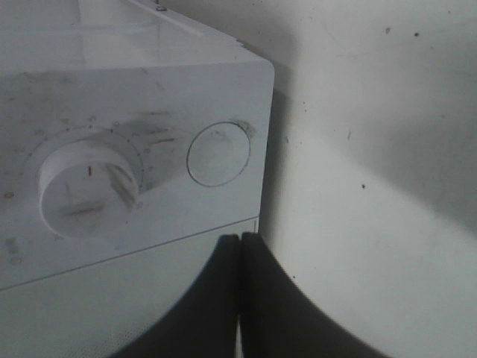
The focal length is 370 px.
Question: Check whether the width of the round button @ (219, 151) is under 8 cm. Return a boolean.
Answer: True

